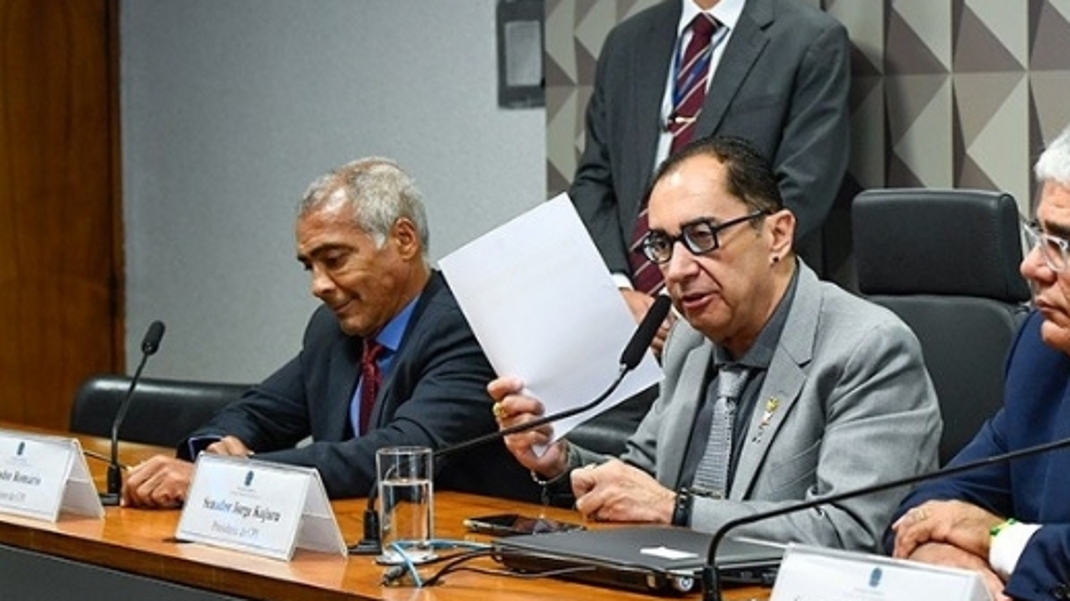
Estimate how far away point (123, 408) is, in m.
3.376
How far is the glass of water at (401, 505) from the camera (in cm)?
272.1
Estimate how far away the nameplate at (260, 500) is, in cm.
276.4
